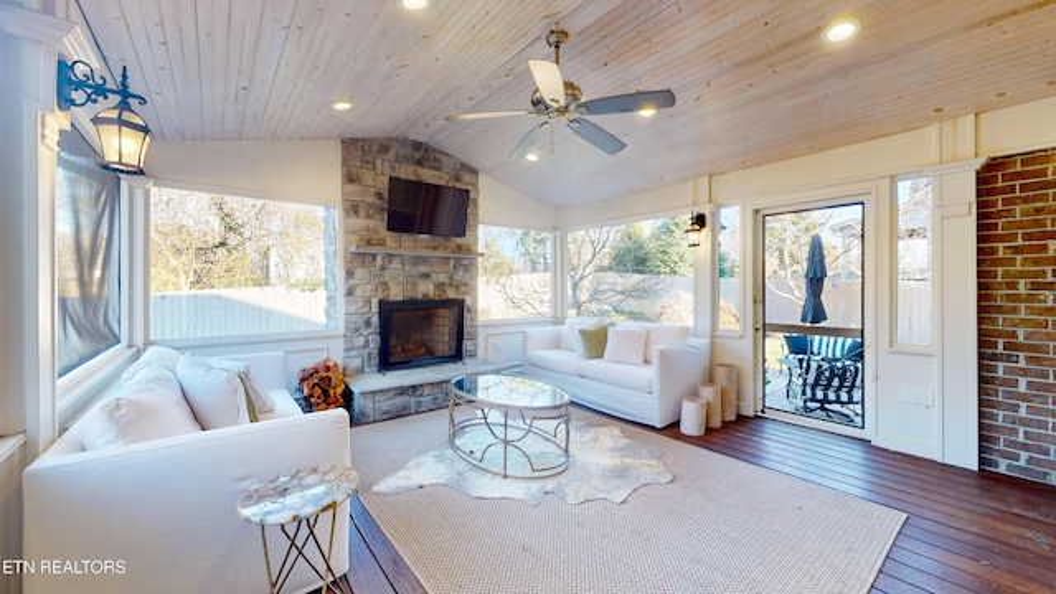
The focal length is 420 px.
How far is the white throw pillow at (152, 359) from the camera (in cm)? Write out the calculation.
Endpoints: (125, 369), (180, 357)
Actual span ≈ 34.3 cm
Span in the image = √((180 − 125)² + (369 − 357)²) = 56 px
Distance = focal length × actual span ÷ span in the image = 420 × 34.3 ÷ 56 = 257.2 cm
